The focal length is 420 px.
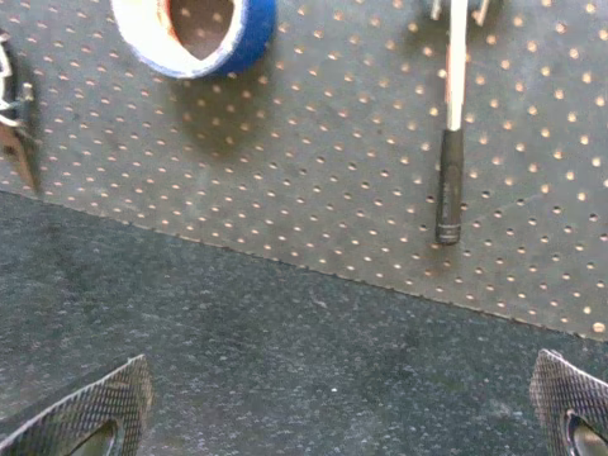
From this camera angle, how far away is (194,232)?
15.80 inches

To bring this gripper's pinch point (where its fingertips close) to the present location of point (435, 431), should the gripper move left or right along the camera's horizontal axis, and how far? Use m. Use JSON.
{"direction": "right", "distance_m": 0.071}

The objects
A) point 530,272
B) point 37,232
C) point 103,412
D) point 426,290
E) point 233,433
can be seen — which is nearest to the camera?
point 103,412

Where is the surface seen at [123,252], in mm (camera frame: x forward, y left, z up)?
(382, 158, -22)

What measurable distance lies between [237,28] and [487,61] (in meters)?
0.163

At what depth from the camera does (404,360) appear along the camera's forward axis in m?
0.294

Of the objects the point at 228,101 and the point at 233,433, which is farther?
the point at 228,101

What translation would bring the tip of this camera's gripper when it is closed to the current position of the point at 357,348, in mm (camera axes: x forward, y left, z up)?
(203, -30, -57)

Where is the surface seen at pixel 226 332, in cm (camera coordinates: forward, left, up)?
(31.0, 5.6, -7.7)

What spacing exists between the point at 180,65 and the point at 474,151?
0.213m

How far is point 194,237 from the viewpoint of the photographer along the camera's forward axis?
404 mm

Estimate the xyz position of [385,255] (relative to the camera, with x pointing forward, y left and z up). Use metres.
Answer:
(0.347, -0.070, -0.023)

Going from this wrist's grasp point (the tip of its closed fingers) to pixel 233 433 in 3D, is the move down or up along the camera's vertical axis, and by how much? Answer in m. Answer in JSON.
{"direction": "down", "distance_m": 0.088}

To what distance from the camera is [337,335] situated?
1.024 feet

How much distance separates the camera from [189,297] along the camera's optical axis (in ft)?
1.113

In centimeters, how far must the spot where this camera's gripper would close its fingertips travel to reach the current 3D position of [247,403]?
18.4

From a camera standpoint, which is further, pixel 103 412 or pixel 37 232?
pixel 37 232

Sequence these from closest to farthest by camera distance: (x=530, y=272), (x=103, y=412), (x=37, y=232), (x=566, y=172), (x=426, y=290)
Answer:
(x=103, y=412)
(x=566, y=172)
(x=530, y=272)
(x=426, y=290)
(x=37, y=232)

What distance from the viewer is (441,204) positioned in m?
0.296

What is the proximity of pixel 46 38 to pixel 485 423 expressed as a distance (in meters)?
0.446

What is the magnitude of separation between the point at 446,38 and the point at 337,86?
81mm

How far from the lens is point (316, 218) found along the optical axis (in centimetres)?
35.4

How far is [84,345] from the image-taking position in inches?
11.55

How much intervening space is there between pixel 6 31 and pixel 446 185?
384 mm

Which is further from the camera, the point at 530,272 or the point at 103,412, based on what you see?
the point at 530,272

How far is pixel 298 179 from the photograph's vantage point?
344 millimetres

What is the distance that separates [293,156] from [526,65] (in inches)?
7.04
